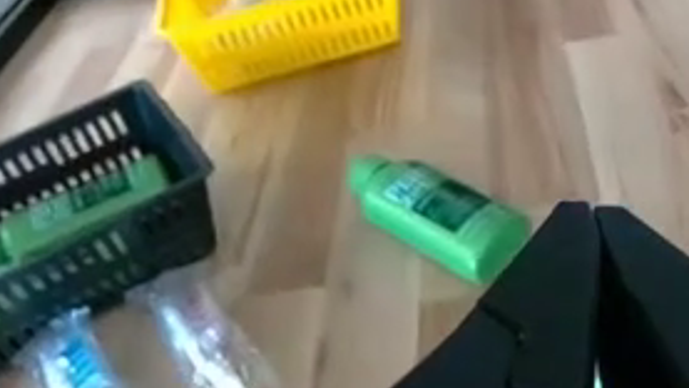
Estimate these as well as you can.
**Question:** Who's farther from the camera here, point <267, 128> or the bottle @ <436, 215>? Reply in plain English.
**Answer:** Between point <267, 128> and the bottle @ <436, 215>, the more distant from the lens is point <267, 128>.

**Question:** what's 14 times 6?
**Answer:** 14 times 6 is 84.

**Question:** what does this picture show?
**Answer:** It shows a black gripper near a green bottle lying on a wood-grain surface, with a dark basket and a yellow basket around it.

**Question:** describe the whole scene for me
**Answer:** A green bottle lies on its side on a wood-look surface, close to a black gripper. A dark basket on the left holds another green item that looks like a bottle, and a yellow basket sits at the top. Some shiny clear plastic items are in the bottom left corner.

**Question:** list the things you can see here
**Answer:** Two green bottles, a dark basket, a yellow basket, some clear plastic packaging and a black gripper on a wood-look surface.

**Question:** how far the bottle @ <436, 215> from point <354, 220>
Roughly is fine. Reply in plain English.
**Answer:** The distance separating the bottle @ <436, 215> and point <354, 220> is roughly 6 centimeters.

**Question:** Estimate the distance between the camera and point <284, 140>. Roughly is fine. Reply in plain English.
**Answer:** The estimated depth of point <284, 140> from the camera is 49 centimeters.

